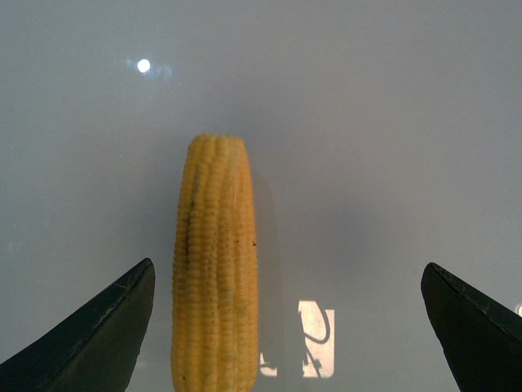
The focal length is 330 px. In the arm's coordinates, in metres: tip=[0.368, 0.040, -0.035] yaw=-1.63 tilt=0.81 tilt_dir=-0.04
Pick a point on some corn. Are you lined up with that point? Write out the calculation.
Corn: pixel (214, 278)
Going straight down, the gripper lands at: (274, 285)
Gap right in the image ~ -0.032 m
Gap up in the image ~ 0.001 m
Image right, in the arm's axes = (cos(yaw), sin(yaw)) = (cos(-1.63), sin(-1.63)) = (-0.059, -0.998)
Image up, in the arm's axes = (-sin(yaw), cos(yaw)) = (0.998, -0.059)
Move = gap right * image right + gap up * image up = -0.032 * (-0.059, -0.998) + 0.001 * (0.998, -0.059) = (0.003, 0.032) m
New position = tip + move = (0.368, 0.040) + (0.003, 0.032) = (0.371, 0.072) m
Distance to move = sqrt(0.003**2 + 0.032**2) = 0.032 m
Lined up (within 0.02 m)? 0.032 >= 0.02, so no
